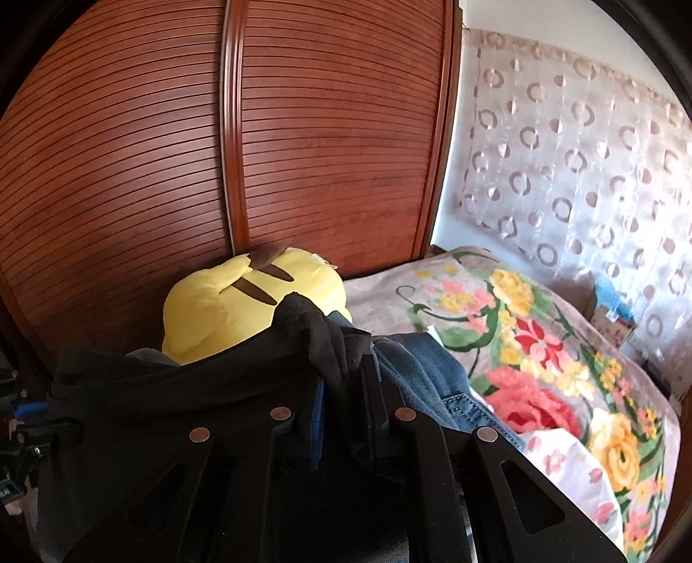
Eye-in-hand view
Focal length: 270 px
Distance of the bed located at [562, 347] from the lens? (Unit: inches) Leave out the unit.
25.9

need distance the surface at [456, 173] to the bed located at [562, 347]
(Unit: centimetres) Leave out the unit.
158.3

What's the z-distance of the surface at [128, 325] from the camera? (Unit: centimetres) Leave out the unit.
59.7

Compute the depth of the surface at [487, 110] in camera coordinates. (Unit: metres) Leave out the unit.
1.353

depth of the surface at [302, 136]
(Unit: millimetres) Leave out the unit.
640

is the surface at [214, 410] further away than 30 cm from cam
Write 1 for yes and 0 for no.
0

